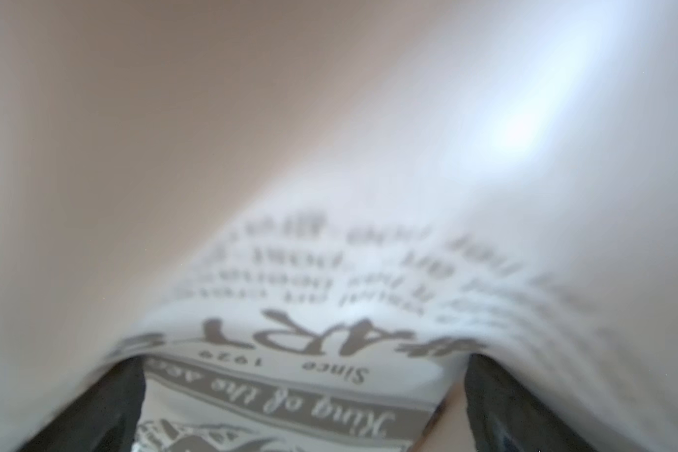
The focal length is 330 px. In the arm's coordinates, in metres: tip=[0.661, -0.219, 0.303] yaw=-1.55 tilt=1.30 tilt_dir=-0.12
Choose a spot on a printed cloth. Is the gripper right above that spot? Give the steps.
Printed cloth: at (307, 404)
Where the gripper would land: (308, 370)
Gap right in the picture ≈ 0.006 m
Gap up in the picture ≈ -0.004 m
Picture right, in the arm's axes = (cos(yaw), sin(yaw)) = (cos(-1.55), sin(-1.55)) = (0.021, -1.000)
Picture up, in the arm's axes = (-sin(yaw), cos(yaw)) = (1.000, 0.021)
Move = gap right * picture right + gap up * picture up = 0.006 * (0.021, -1.000) + (-0.004) * (1.000, 0.021) = (-0.004, -0.006) m
Goal = tip + move = (0.661, -0.219) + (-0.004, -0.006) = (0.657, -0.225) m
Length of the move = sqrt((-0.004)^2 + (-0.006)^2) = 0.007 m
Lined up (within 0.02 m)? 0.007 < 0.02, so yes
